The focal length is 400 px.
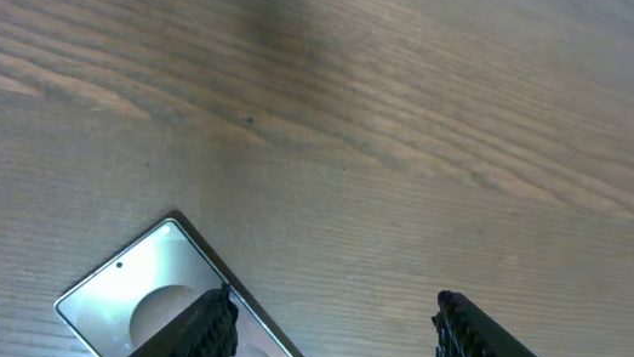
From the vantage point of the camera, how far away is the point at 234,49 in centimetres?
27.8

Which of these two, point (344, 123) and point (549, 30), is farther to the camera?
point (549, 30)

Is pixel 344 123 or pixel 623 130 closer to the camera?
pixel 344 123

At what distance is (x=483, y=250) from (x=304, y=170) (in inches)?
6.30

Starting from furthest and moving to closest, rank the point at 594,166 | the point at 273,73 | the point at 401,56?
the point at 594,166, the point at 401,56, the point at 273,73

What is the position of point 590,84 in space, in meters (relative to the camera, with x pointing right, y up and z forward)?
(0.271, 0.093, 0.367)

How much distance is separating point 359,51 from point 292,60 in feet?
0.18

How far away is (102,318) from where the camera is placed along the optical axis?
0.766ft

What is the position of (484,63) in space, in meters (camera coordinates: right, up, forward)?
(0.147, 0.101, 0.334)

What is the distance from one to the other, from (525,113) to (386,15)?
6.03 inches

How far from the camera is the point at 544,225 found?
1.086ft

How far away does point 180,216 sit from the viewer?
10.04 inches

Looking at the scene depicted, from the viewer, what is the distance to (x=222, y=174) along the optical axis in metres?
0.27

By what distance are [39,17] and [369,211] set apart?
0.24 m

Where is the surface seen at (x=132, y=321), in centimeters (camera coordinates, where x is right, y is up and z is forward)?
(-10.7, -8.3, 23.7)

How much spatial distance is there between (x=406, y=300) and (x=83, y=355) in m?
0.21

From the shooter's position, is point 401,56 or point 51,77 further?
point 401,56

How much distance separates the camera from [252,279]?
26.2cm

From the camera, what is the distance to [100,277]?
23.3cm

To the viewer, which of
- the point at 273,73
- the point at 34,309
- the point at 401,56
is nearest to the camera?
the point at 34,309

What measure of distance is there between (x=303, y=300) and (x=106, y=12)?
227 millimetres

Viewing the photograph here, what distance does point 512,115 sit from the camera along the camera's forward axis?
0.34 meters

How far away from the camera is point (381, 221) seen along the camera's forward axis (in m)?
0.29
